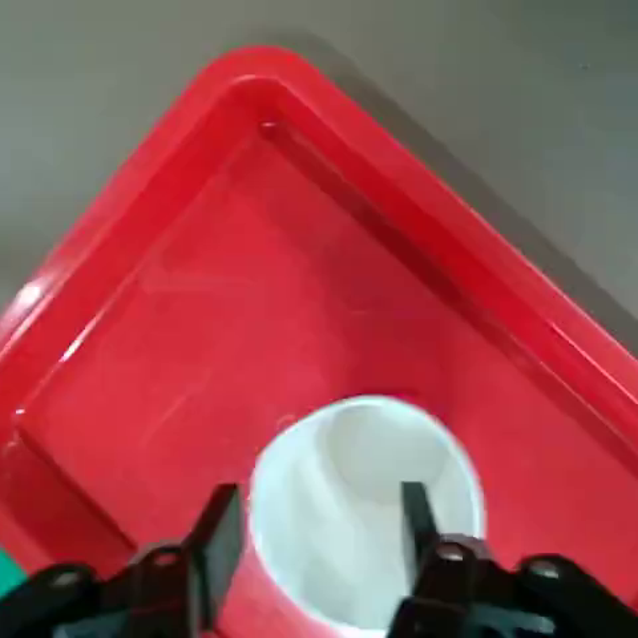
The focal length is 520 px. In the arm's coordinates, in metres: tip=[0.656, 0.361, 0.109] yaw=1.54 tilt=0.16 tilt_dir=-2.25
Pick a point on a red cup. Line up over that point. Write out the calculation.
Red cup: pixel (351, 444)
Going straight down, the gripper lands at: (350, 451)
Gap right in the picture ≈ 0.001 m
Gap up in the picture ≈ 0.003 m
Picture right, in the arm's axes = (cos(yaw), sin(yaw)) = (cos(1.54), sin(1.54)) = (0.031, 1.000)
Picture up, in the arm's axes = (-sin(yaw), cos(yaw)) = (-1.000, 0.031)
Move = gap right * picture right + gap up * picture up = 0.001 * (0.031, 1.000) + 0.003 * (-1.000, 0.031) = (-0.003, 0.001) m
Target = tip + move = (0.656, 0.361) + (-0.003, 0.001) = (0.653, 0.362) m
Length of the move = sqrt((-0.003)^2 + 0.001^2) = 0.003 m
Lined up to begin with (within 0.02 m)? 0.003 < 0.02, so yes
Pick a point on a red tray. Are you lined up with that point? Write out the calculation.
Red tray: pixel (205, 320)
Going straight down, the gripper lands at: (350, 451)
Gap right in the picture ≈ -0.078 m
Gap up in the picture ≈ 0.054 m
Picture right, in the arm's axes = (cos(yaw), sin(yaw)) = (cos(1.54), sin(1.54)) = (0.031, 1.000)
Picture up, in the arm's axes = (-sin(yaw), cos(yaw)) = (-1.000, 0.031)
Move = gap right * picture right + gap up * picture up = -0.078 * (0.031, 1.000) + 0.054 * (-1.000, 0.031) = (-0.056, -0.076) m
Target = tip + move = (0.656, 0.361) + (-0.056, -0.076) = (0.600, 0.285) m
Length of the move = sqrt((-0.056)^2 + (-0.076)^2) = 0.094 m
Lined up (within 0.02 m)? 0.094 >= 0.02, so no
